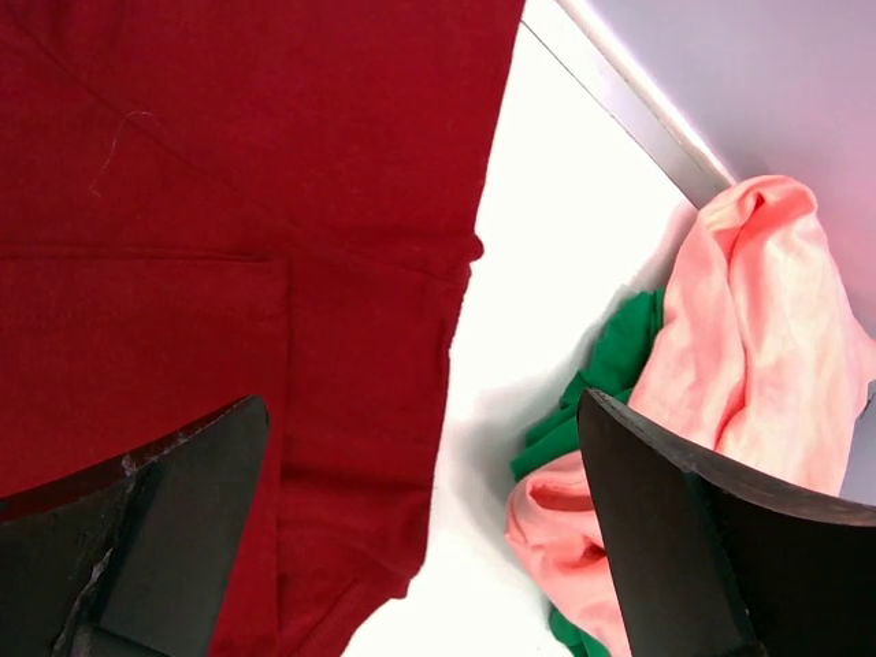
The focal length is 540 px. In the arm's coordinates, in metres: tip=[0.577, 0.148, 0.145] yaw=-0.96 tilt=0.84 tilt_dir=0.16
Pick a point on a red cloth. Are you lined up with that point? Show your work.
Red cloth: at (241, 185)
Where the gripper would land, going straight down: (327, 346)
Error right in the picture ≈ -0.032 m
Error up in the picture ≈ 0.069 m
Picture right, in the arm's axes = (cos(yaw), sin(yaw)) = (cos(-0.96), sin(-0.96)) = (0.574, -0.819)
Picture up, in the arm's axes = (-sin(yaw), cos(yaw)) = (0.819, 0.574)
Move = error right × picture right + error up × picture up = -0.032 × (0.574, -0.819) + 0.069 × (0.819, 0.574) = (0.038, 0.066) m
Goal = tip + move = (0.577, 0.148) + (0.038, 0.066) = (0.615, 0.214) m
Length of the move = √(0.038² + 0.066²) = 0.076 m
Lined up (within 0.02 m)? 0.076 ≥ 0.02, so no
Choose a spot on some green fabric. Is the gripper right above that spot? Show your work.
Green fabric: at (622, 349)
Where the gripper would land, going straight down: (327, 346)
Error right in the picture ≈ 0.154 m
Error up in the picture ≈ -0.012 m
Picture right, in the arm's axes = (cos(yaw), sin(yaw)) = (cos(-0.96), sin(-0.96)) = (0.574, -0.819)
Picture up, in the arm's axes = (-sin(yaw), cos(yaw)) = (0.819, 0.574)
Move = error right × picture right + error up × picture up = 0.154 × (0.574, -0.819) + (-0.012) × (0.819, 0.574) = (0.079, -0.133) m
Goal = tip + move = (0.577, 0.148) + (0.079, -0.133) = (0.656, 0.015) m
Length of the move = √(0.079² + (-0.133)²) = 0.155 m
Lined up (within 0.02 m)? 0.155 ≥ 0.02, so no
